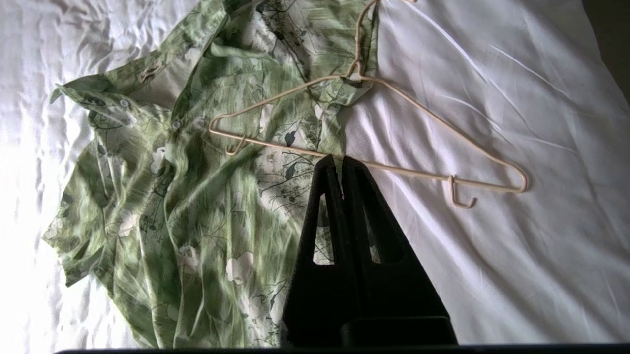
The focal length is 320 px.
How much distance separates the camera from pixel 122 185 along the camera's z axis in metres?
0.523

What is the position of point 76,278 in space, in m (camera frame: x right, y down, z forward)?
(-0.404, 0.169, 0.523)

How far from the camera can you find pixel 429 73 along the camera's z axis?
1.208 ft

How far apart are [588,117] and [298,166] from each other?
0.317 meters

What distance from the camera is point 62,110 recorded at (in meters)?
0.626

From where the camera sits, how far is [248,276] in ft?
1.327

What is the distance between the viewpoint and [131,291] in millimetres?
472

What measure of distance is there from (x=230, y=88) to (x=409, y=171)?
289mm

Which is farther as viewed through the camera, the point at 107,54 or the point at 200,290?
the point at 107,54

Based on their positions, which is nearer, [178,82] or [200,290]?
[200,290]

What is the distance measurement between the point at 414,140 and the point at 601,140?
179 millimetres

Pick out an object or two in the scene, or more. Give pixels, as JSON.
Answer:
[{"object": "hanger", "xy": [393, 169]}]

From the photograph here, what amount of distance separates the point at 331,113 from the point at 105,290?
0.458 m

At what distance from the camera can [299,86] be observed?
16.67 inches

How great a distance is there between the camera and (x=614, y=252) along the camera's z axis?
0.286 metres

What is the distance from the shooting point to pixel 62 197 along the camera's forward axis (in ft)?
1.869

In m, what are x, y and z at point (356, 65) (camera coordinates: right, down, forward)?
(0.050, -0.142, 0.400)
